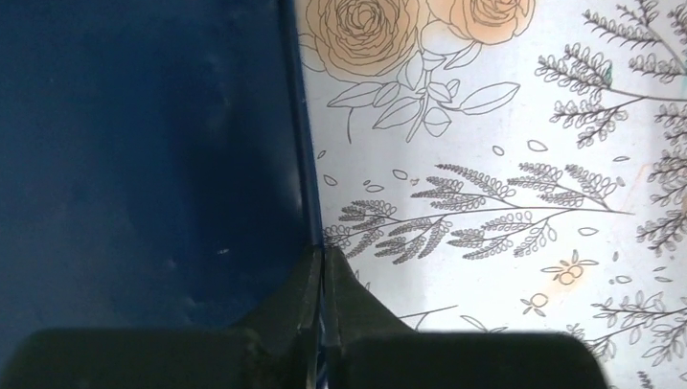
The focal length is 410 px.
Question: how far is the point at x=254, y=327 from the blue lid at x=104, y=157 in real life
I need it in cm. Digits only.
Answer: 10.9

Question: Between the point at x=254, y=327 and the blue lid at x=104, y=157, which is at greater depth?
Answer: blue lid at x=104, y=157

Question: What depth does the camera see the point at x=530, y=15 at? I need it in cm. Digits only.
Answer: 13.6

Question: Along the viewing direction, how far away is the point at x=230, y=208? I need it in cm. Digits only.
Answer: 15.2

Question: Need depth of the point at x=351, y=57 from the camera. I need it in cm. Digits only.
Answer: 14.0

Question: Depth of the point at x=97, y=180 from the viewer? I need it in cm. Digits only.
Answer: 15.1

